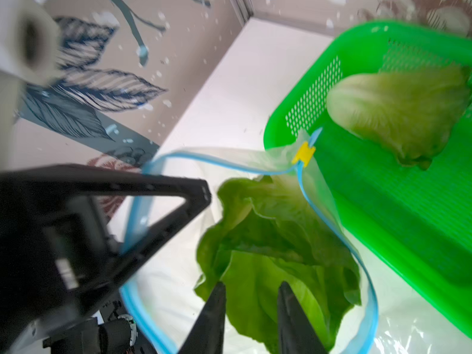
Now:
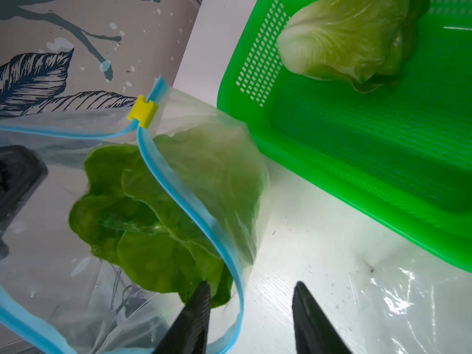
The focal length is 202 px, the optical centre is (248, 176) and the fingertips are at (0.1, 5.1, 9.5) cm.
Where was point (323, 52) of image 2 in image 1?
[376, 121]
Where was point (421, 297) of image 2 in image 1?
[419, 353]
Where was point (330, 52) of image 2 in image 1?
[383, 123]
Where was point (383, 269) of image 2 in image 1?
[387, 320]
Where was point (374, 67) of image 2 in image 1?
[420, 150]
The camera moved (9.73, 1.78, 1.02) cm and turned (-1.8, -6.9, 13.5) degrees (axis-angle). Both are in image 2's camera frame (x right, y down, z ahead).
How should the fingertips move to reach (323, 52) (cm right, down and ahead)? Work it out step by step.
Same point in image 1: (376, 121)
Lens distortion: small
Corrected for the turn = (376, 121) rotated by (1.8, 6.9, -13.5) degrees = (395, 75)
Disparity in x = 395 - 323 = 72 px
Pixels from centre = 395 - 248 = 147 px
Depth = (focal length × move right - pixels from centre × move ahead) / disparity = (202 × 9.73 - 147 × 1.02) / 72 = (1965.46 - 149.94) / 72 = 1815.52 / 72 = 25.2 cm
Right of the camera ≈ 9.4 cm
Down from the camera ≈ -14.3 cm
Offset = (right, down, depth) - fingertips = (9.4, -14.3, 25.2) - (0.1, 5.1, 9.5) = (9.3, -19.4, 15.7) cm
Is that point where the fingertips would close? no
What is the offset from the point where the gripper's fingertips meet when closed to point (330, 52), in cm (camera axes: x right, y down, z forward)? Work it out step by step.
Same point in image 1: (383, 123)
Lens distortion: small
Corrected for the turn = (383, 123) rotated by (1.8, 6.9, -13.5) degrees = (404, 75)
Disparity in x = 404 - 330 = 74 px
Pixels from centre = 404 - 248 = 156 px
Depth = (focal length × move right - pixels from centre × move ahead) / disparity = (202 × 9.73 - 156 × 1.02) / 74 = (1965.46 - 159.12) / 74 = 1806.34 / 74 = 24.4 cm
Right of the camera ≈ 9.9 cm
Down from the camera ≈ -13.9 cm
Offset = (right, down, depth) - fingertips = (9.9, -13.9, 24.4) - (0.1, 5.1, 9.5) = (9.8, -19.0, 14.9) cm
Is that point where the fingertips would close? no
